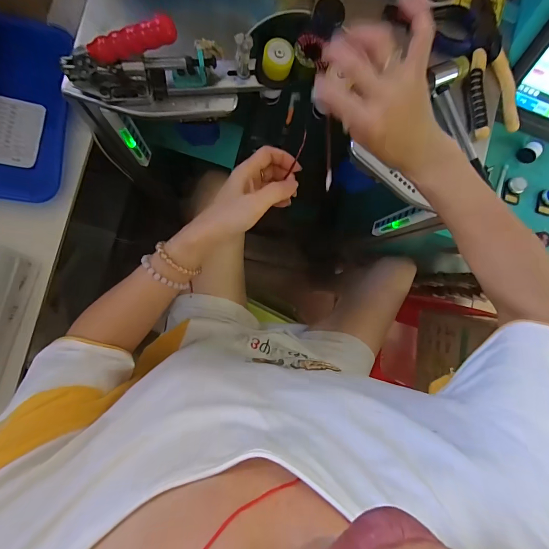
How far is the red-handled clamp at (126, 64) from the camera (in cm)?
32.8
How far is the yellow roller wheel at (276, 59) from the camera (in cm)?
36.6
